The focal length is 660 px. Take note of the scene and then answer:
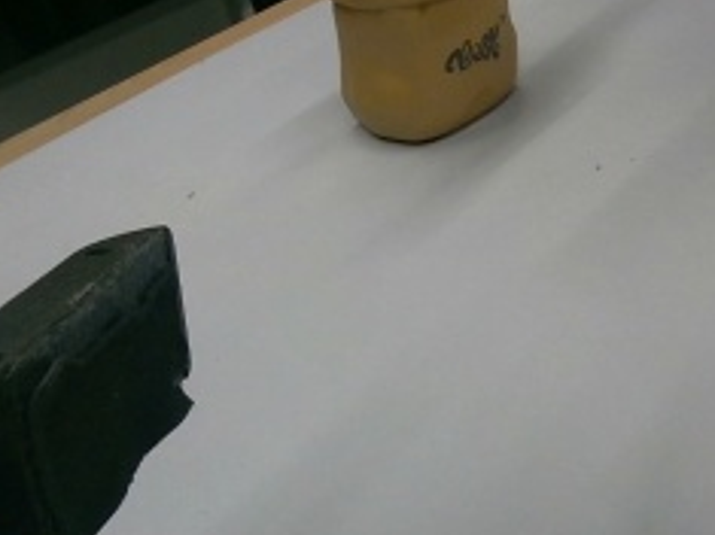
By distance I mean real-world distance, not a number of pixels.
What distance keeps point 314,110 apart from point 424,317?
0.178 metres

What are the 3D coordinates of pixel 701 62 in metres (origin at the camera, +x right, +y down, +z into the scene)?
(0.160, -0.096, 0.294)

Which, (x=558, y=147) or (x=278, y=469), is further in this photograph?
(x=558, y=147)

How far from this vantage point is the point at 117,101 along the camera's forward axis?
1.613 ft

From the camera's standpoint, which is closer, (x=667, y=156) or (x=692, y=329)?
(x=692, y=329)

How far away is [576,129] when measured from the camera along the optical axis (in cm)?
27.3

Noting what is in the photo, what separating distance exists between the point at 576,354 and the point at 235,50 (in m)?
0.356

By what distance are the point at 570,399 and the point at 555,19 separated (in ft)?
0.903

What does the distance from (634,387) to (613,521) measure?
39 mm

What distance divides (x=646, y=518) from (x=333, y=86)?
29.0cm

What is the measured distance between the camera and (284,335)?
218mm

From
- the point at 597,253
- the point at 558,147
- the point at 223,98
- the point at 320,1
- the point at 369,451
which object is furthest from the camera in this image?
the point at 320,1

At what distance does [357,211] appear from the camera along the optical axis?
10.46 inches

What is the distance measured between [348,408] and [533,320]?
0.201 feet

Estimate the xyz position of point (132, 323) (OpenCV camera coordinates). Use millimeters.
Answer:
(-27, 7, 84)

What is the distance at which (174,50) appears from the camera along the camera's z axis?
178.2 cm

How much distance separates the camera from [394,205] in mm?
263

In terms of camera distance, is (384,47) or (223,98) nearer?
(384,47)

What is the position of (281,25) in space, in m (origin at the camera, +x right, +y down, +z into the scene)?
(-0.052, -0.171, 0.477)

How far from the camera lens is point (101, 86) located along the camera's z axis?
169.0 cm

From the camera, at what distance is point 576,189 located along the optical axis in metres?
0.240

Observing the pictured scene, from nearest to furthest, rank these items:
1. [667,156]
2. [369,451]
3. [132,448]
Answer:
[132,448], [369,451], [667,156]

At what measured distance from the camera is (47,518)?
7.0cm
